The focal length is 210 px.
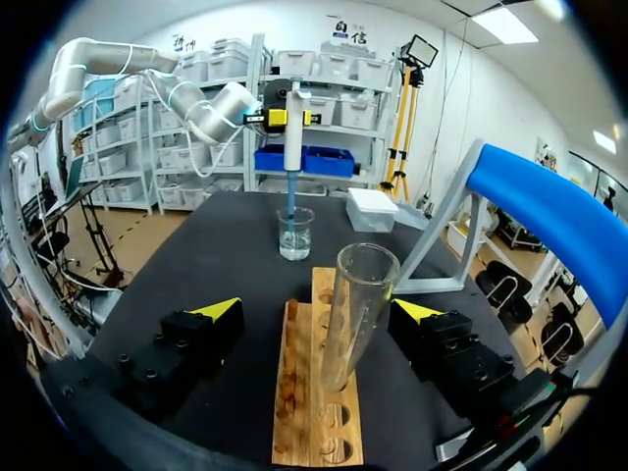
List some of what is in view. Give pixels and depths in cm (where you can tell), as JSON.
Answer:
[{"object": "wooden rack", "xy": [295, 402], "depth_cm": 15.4}, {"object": "clear glass test tube", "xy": [358, 295]}]

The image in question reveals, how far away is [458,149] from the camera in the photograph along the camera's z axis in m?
2.073

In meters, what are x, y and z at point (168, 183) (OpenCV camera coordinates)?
(-1.677, -0.508, 1.835)

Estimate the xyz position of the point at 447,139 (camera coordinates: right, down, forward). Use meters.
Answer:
(1.607, -1.109, 2.024)

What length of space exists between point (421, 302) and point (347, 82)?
166.2 centimetres

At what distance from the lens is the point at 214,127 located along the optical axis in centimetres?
41.7

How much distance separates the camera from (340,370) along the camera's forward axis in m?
0.100

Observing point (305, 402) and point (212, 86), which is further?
point (212, 86)

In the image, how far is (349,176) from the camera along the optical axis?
170.5 centimetres

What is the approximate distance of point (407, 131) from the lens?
5.438 ft

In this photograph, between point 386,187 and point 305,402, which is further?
point 386,187

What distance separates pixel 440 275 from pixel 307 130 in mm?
2048

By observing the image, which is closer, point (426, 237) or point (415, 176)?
point (426, 237)

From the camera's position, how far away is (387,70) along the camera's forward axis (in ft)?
4.147

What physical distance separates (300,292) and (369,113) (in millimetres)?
1573

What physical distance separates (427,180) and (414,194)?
255 millimetres

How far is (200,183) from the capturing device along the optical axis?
6.168 feet

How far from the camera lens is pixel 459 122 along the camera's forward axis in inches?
74.40
